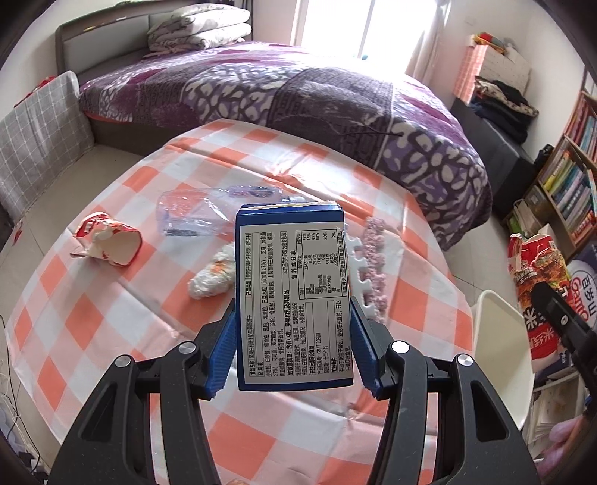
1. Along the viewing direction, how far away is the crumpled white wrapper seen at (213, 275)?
approximately 219 millimetres
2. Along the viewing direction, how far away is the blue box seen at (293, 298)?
approximately 107 millimetres
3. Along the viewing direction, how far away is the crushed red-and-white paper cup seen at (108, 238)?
approximately 202 millimetres
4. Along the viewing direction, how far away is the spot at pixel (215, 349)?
approximately 77 millimetres
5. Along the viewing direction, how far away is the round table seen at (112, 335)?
approximately 183 millimetres
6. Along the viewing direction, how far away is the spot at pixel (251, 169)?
approximately 347 millimetres
